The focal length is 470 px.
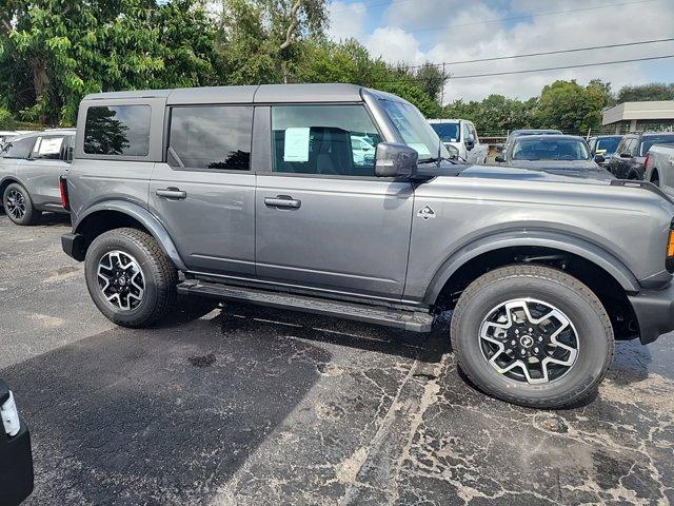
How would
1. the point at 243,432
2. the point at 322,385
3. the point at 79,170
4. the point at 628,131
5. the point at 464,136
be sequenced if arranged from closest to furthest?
1. the point at 243,432
2. the point at 322,385
3. the point at 79,170
4. the point at 464,136
5. the point at 628,131

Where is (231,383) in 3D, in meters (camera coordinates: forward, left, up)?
(3.29, 0.74, -0.91)

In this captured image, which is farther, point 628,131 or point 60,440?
point 628,131

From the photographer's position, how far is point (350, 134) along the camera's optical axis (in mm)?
3367

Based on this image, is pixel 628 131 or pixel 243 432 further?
pixel 628 131

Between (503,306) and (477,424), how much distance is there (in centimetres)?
75

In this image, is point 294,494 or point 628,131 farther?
point 628,131

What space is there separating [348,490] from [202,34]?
670 inches

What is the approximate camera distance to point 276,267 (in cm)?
360

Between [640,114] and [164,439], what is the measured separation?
44.7 meters

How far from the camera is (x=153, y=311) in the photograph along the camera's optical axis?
4.00m

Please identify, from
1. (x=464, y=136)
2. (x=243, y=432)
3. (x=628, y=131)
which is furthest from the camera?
(x=628, y=131)

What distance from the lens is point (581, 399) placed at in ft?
9.82

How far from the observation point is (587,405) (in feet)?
10.1

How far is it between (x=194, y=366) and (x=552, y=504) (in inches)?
98.2

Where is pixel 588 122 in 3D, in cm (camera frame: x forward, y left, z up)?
(4984, -2676, 1385)

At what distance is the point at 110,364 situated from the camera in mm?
3539

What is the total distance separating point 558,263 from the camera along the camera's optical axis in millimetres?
3236

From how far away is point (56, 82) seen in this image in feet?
48.7

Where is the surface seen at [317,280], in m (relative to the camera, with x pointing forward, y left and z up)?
(3.51, 0.15, -0.21)

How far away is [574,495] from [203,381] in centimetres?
236

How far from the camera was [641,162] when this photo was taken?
36.3ft

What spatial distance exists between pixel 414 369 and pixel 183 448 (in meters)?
1.74
